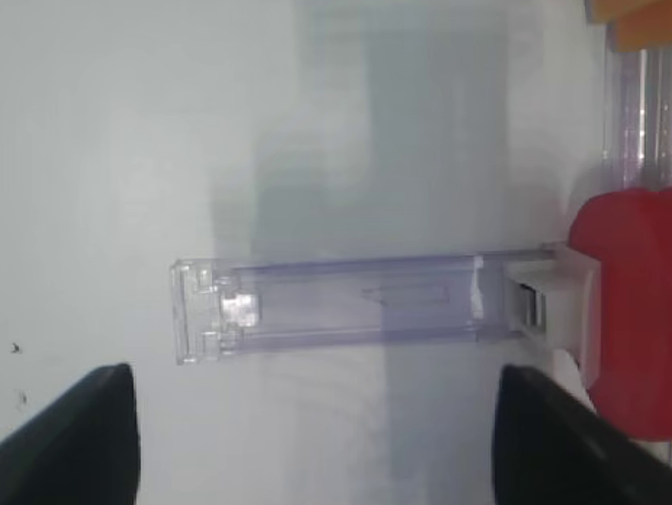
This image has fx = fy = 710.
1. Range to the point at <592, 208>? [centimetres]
23.7 centimetres
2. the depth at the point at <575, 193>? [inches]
10.6 inches
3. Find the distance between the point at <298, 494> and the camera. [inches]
11.3 inches
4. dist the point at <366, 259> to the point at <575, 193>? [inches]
3.2 inches
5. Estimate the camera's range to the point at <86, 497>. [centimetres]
9.7 centimetres
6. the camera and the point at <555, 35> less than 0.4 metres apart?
yes
